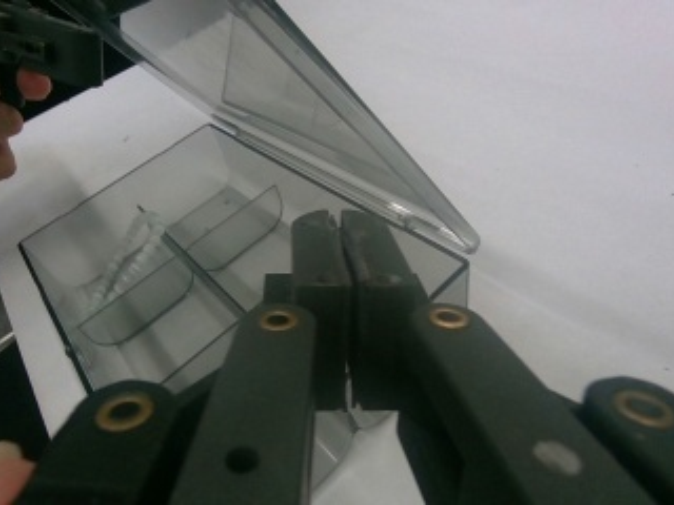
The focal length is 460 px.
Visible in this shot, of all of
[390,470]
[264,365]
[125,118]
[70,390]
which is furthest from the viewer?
[125,118]

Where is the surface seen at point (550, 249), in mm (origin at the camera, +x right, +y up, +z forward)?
(93, 1, 208)

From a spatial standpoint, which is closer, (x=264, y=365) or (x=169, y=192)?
(x=264, y=365)

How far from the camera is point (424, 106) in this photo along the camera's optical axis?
1.011 ft

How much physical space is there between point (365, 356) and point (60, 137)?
0.420 metres

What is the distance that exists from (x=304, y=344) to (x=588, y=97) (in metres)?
0.282

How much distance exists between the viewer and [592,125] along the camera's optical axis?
260mm

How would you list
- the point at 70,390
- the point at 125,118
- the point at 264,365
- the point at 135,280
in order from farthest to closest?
1. the point at 125,118
2. the point at 135,280
3. the point at 70,390
4. the point at 264,365

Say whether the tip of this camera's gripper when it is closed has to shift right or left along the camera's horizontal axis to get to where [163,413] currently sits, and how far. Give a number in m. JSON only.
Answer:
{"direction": "left", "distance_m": 0.021}

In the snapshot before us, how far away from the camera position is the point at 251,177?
257 millimetres

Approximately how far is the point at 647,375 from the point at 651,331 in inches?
0.75

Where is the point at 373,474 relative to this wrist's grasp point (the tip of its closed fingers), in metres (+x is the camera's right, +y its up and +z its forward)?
(0.012, -0.069, 0.044)

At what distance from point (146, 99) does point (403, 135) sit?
256mm

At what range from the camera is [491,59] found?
1.087ft

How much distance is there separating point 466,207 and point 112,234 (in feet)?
0.629

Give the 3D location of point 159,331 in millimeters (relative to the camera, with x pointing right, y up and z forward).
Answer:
(-86, -38, 216)

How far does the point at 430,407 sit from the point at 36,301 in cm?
26.6

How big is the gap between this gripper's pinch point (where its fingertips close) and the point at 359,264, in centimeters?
2.7

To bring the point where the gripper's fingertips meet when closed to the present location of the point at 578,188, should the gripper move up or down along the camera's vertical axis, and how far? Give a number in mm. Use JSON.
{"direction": "up", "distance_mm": 38}

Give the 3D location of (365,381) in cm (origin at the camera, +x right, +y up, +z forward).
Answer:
(0.5, -2.3, 8.0)

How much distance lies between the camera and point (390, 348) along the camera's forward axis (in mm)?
79

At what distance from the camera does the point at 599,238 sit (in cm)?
20.7

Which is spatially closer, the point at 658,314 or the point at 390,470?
the point at 390,470

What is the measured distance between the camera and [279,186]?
9.27 inches

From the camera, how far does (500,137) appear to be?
0.883 feet

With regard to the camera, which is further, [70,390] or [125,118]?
[125,118]

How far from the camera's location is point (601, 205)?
22.0 centimetres
